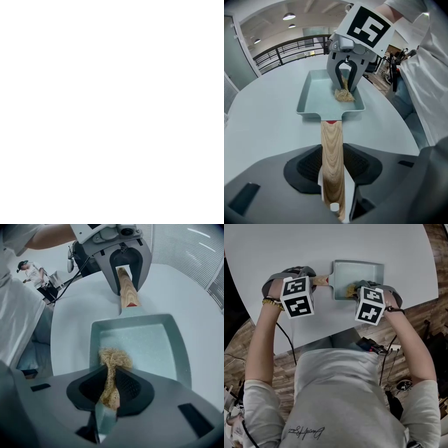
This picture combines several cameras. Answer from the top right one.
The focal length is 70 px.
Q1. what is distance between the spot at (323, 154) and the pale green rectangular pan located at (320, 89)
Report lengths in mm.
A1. Roughly 195 millimeters

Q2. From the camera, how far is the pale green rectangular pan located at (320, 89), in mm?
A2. Roughly 218 millimeters

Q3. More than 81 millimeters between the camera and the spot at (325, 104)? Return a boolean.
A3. True

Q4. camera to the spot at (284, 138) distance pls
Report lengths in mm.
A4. Roughly 129 millimeters

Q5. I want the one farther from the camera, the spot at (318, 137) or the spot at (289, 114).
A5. The spot at (289, 114)

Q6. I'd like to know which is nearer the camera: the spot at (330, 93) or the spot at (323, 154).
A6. The spot at (323, 154)

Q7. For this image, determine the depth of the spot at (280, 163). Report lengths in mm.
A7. Roughly 99 millimeters

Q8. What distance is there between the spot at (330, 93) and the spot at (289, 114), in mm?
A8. Roughly 139 millimeters

